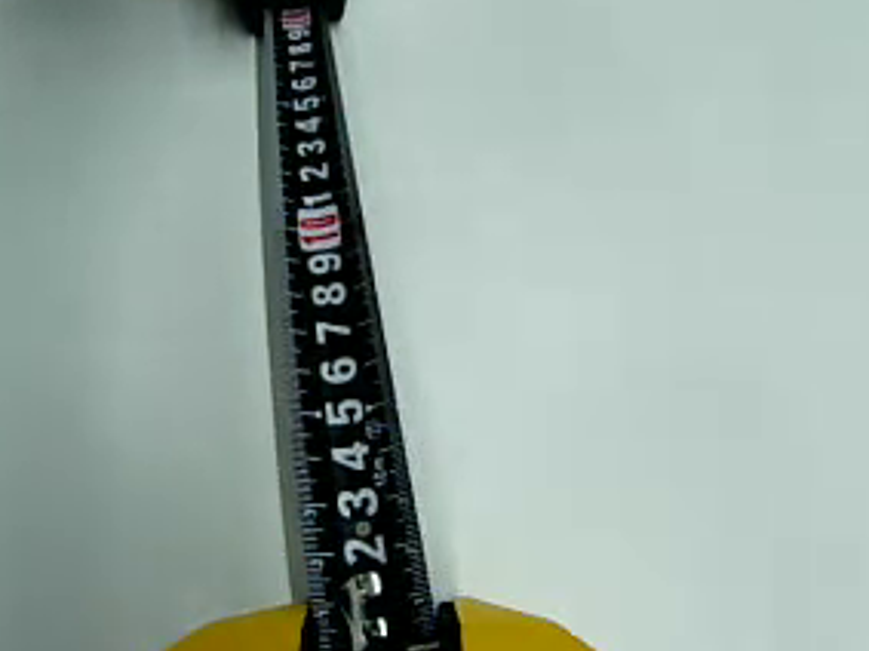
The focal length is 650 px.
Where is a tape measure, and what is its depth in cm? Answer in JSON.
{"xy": [370, 597], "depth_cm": 11.5}
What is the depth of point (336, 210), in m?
0.173
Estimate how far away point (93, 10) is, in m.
0.246
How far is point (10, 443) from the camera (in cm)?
14.5
